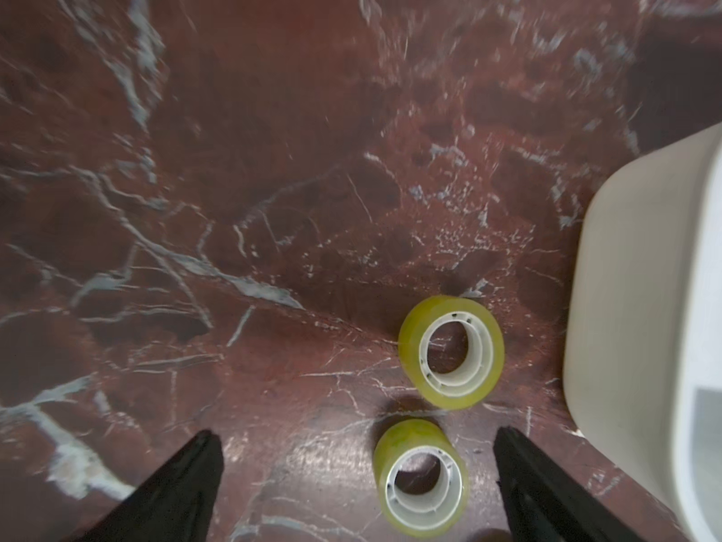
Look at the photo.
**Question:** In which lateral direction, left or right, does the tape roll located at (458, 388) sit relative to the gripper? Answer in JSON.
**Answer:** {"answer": "right"}

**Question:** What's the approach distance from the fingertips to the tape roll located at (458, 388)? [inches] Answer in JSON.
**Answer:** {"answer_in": 1.6}

